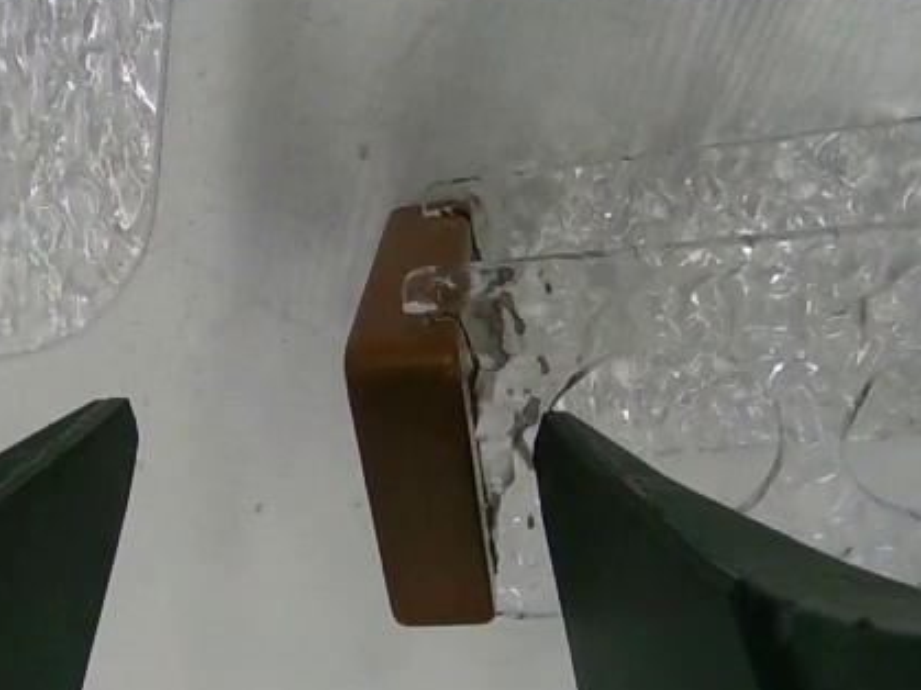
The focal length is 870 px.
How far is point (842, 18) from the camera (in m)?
0.175
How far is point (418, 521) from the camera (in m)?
0.150
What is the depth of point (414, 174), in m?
0.201
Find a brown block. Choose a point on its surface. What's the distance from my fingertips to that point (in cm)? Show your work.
Where the fingertips would meet: at (331, 428), depth ≈ 14.9 cm
Brown block: at (405, 361), depth ≈ 13.8 cm
Forward = object depth − fingertip depth = 13.8 − 14.9 = -1.1 cm
Right of the fingertips ≈ 1.2 cm
Down from the fingertips ≈ -1.2 cm
Distance = √(forward² + right² + down²) = √((-1.1)² + 1.2² + (-1.2)²) = 2.0 cm
